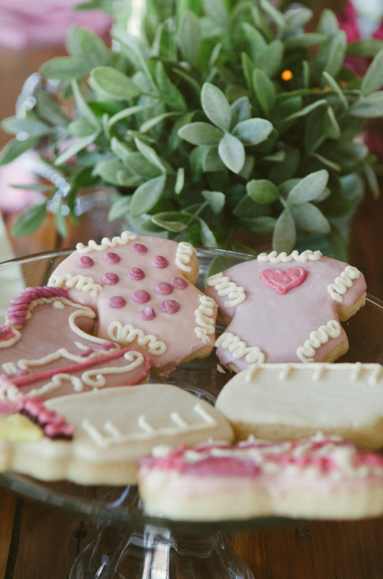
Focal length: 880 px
End to end, the pink heart icing detail located at <283, 279> spans about 2.2 centimeters.
The physical width of the green leaf located at <190, 37> comes out to 1.4 centimeters.
Side to side, the width of the pink onesie-shaped cookie located at <143, 296> is about 8.3 centimeters.
The actual length of the white swirl icing located at <290, 256> is close to 3.5 centimeters.
